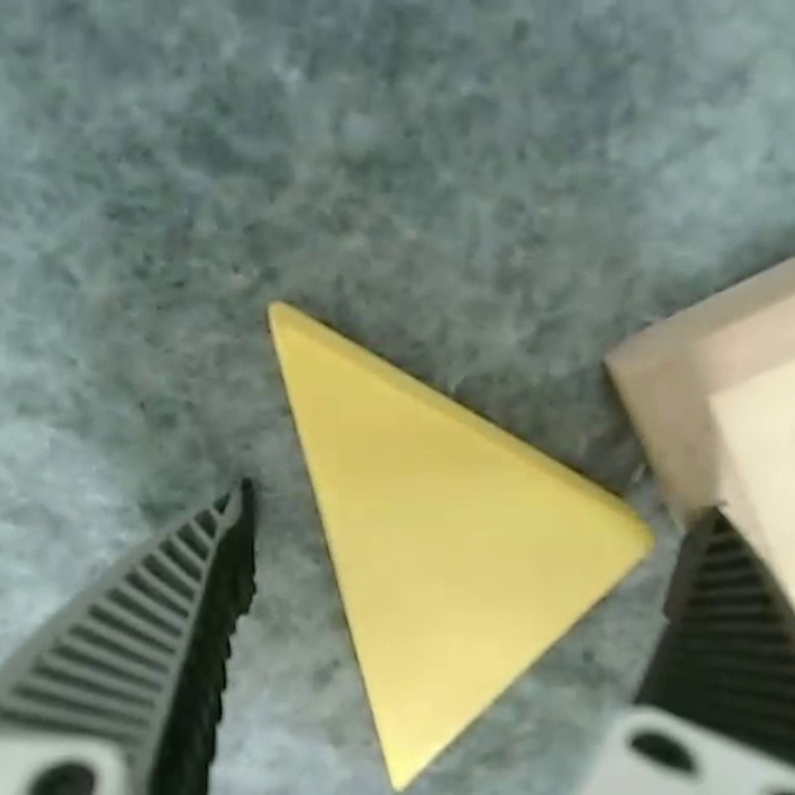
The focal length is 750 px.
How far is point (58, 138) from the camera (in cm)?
10.2
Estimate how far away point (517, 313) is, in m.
0.114
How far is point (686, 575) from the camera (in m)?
0.103
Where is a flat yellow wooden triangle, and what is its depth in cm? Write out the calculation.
Pixel: (446, 532)
Edges: (328, 548), (587, 480)
Span in the image = sqrt((587 - 328)^2 + (548 - 480)^2) = 268 px
True span: about 4.4 cm
Distance from the camera = focal length * true span / span in the image = 750 * 4.4 / 268 = 12.3 cm
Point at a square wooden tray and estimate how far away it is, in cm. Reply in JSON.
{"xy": [746, 358], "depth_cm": 10.7}
